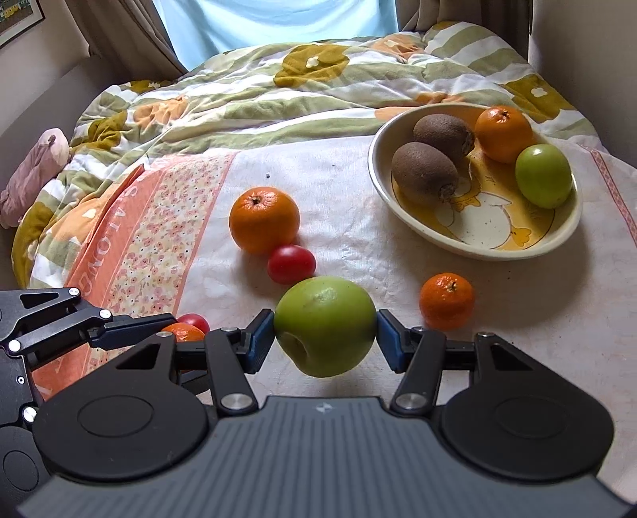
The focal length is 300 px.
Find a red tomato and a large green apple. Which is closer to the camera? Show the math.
Red tomato: pixel (292, 264), depth ≈ 20.8 cm
Large green apple: pixel (325, 324), depth ≈ 11.8 cm
Compare the depths: 11.8 < 20.8
Closer to the camera: large green apple
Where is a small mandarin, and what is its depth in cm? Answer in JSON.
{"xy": [447, 301], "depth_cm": 16.4}
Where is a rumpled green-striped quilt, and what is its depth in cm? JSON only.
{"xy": [279, 95], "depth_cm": 74.6}
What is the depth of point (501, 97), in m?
0.56
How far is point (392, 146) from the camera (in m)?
0.26
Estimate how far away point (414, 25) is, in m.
0.92
